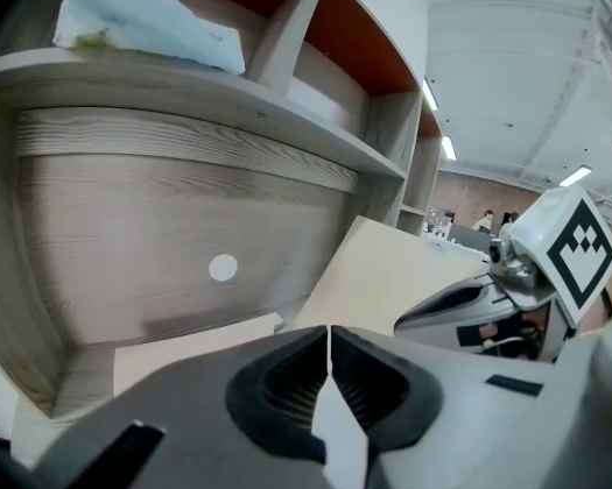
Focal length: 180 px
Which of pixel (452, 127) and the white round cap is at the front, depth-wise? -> white round cap
